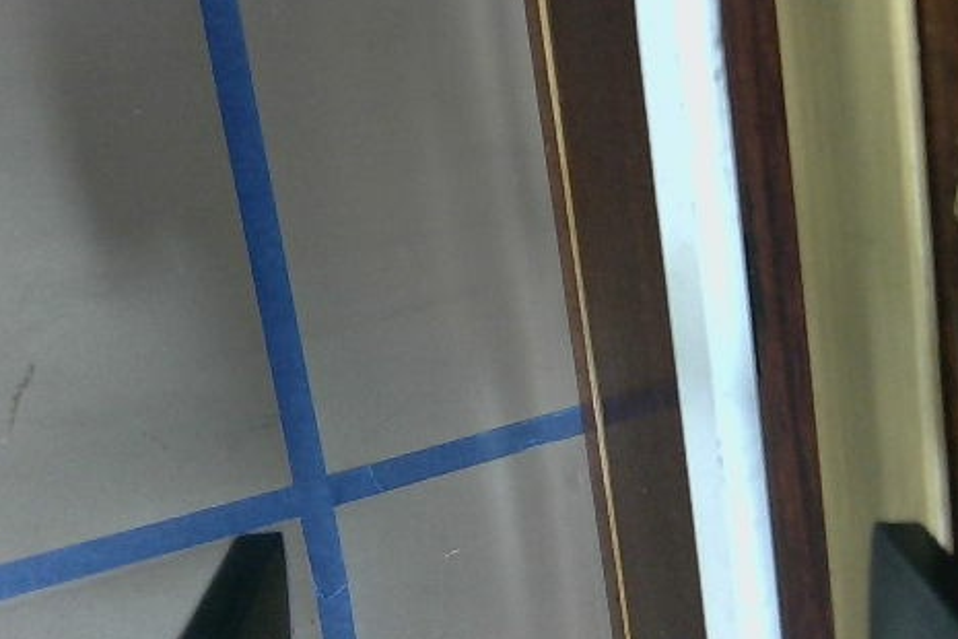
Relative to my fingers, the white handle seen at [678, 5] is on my right.
